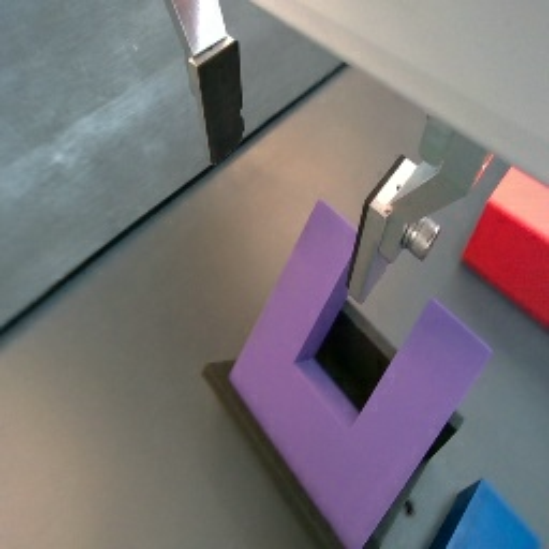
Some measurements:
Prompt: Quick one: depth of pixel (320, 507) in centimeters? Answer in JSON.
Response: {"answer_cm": 17.2}

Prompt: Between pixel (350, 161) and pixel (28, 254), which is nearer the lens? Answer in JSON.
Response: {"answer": "pixel (28, 254)"}

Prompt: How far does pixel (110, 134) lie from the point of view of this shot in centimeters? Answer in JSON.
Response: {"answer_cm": 29.6}

